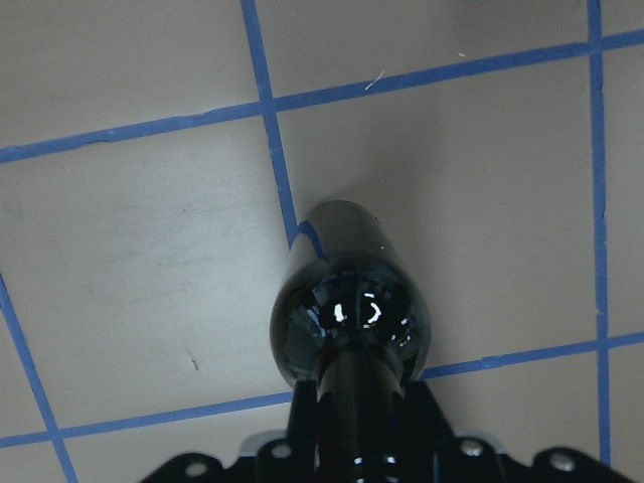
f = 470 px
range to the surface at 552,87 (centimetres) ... 34.3
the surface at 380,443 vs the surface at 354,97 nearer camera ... surface at 380,443
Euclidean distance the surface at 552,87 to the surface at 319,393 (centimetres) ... 30.1
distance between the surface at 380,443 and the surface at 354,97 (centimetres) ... 27.2
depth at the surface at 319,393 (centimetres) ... 15.6
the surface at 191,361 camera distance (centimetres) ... 39.3
